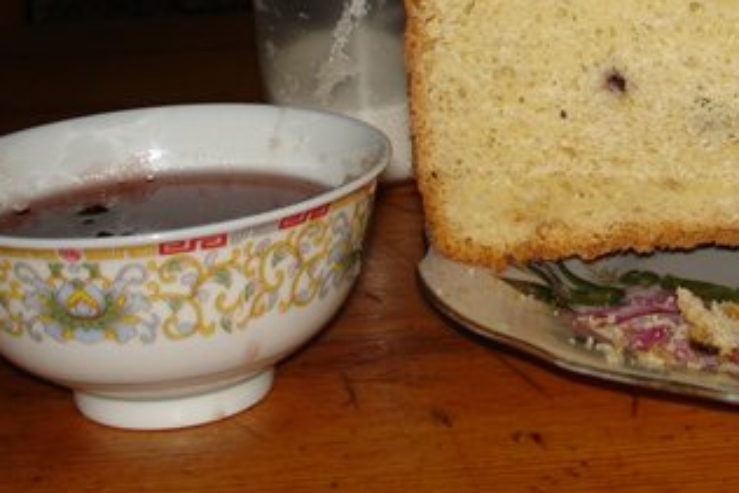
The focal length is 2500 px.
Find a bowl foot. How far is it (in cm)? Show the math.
Pixel: (174, 405)
Edge pixels: (78, 410), (267, 393)
Size in pixels = sqrt((267 - 78)^2 + (410 - 393)^2) = 190 px
Physical size ≈ 4.8 cm
Depth = focal length * physical size / size in pixels = 2500 * 4.8 / 190 = 63.2 cm
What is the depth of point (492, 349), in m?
0.660
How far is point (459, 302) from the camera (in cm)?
66.2
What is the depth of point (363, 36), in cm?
79.7
